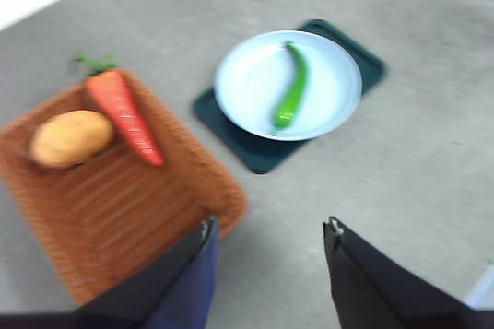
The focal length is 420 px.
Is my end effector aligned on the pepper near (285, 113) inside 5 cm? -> No.
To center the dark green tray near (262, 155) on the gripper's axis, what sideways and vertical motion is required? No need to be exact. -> Left: 1 cm; down: 13 cm.
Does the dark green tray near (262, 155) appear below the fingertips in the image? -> No.
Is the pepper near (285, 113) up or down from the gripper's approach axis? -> Down.
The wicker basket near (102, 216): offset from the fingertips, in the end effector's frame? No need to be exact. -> Left: 21 cm; down: 18 cm; forward: 33 cm.
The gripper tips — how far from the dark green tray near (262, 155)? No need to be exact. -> 43 cm.
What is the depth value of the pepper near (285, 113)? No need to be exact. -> 57 cm.
